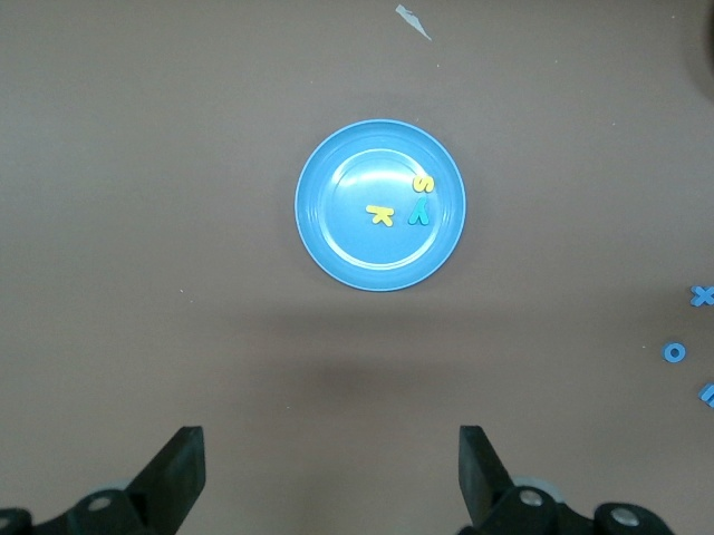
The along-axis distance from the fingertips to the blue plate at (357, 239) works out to 36.4 cm.
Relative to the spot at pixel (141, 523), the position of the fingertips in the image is higher.
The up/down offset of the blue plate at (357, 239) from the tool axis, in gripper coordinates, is 7.1 cm up.
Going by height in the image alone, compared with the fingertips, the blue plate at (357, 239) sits higher.
